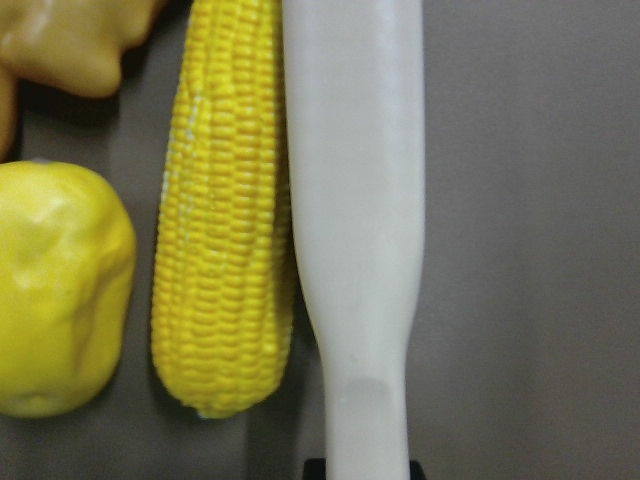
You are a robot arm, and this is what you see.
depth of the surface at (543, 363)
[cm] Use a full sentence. The z-distance from the camera to the surface at (543, 363) is 22.5cm.
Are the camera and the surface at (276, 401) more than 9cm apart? yes
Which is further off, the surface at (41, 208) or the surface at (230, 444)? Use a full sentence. Between the surface at (41, 208) and the surface at (230, 444), the greater distance from the camera belongs to the surface at (230, 444).
